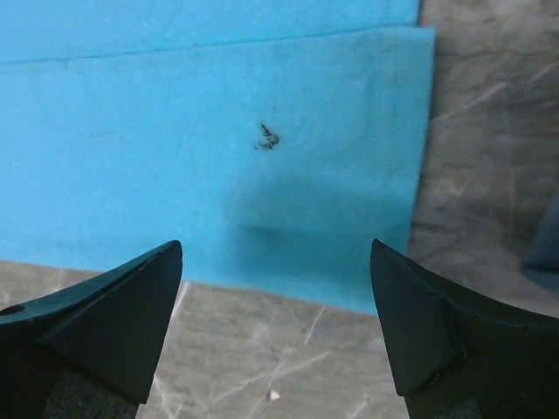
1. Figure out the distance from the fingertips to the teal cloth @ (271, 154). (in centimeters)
approx. 4.5 cm
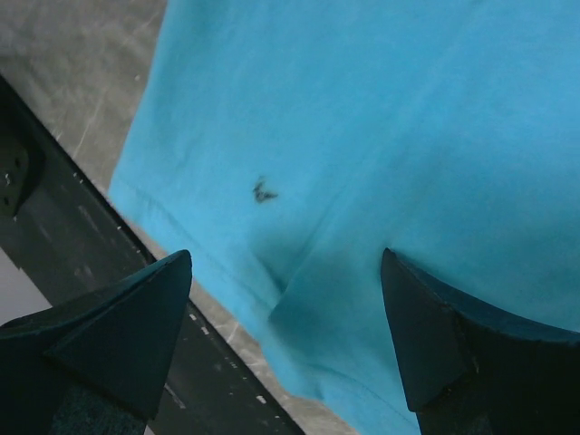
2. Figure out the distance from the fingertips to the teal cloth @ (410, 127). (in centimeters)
approx. 7.2 cm
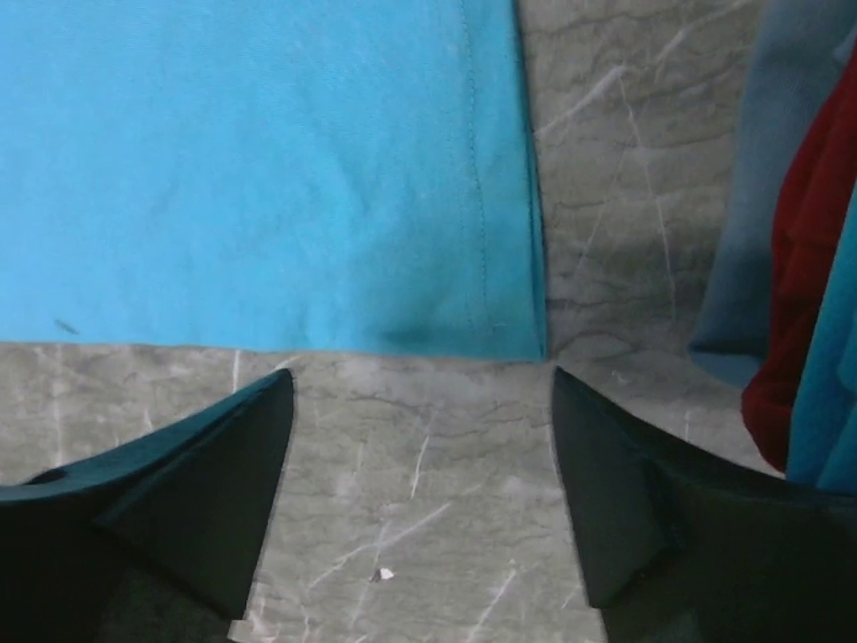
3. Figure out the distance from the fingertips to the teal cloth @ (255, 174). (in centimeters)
approx. 8.1 cm
